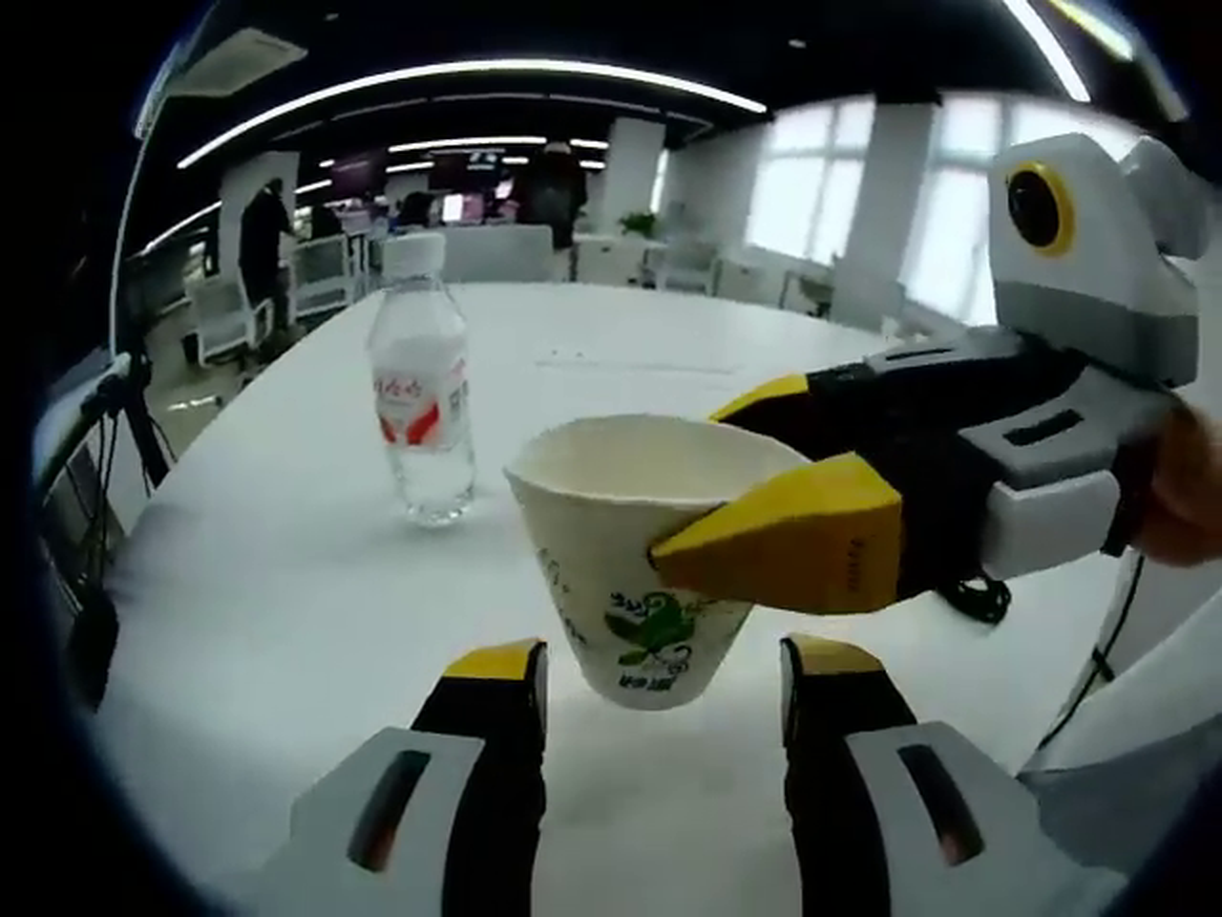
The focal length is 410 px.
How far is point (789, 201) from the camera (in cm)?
315.2
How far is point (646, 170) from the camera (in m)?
4.40
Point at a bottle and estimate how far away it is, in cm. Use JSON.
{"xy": [417, 339], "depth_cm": 17.3}
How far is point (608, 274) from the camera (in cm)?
291.5
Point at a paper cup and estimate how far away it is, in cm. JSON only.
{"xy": [583, 467], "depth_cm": 12.3}
